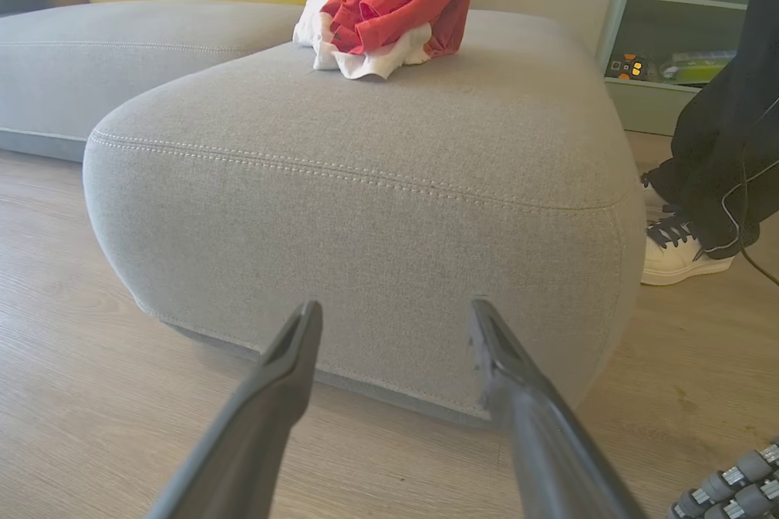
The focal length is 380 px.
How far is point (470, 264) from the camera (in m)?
0.28
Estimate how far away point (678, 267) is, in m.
0.72
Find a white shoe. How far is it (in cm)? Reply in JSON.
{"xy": [678, 258], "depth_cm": 71.3}
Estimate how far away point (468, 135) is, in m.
0.30
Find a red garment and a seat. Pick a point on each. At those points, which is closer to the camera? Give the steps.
Red garment: pixel (377, 32), depth ≈ 34.7 cm
Seat: pixel (377, 193), depth ≈ 28.5 cm
Compare the depths: 28.5 < 34.7
Closer: seat
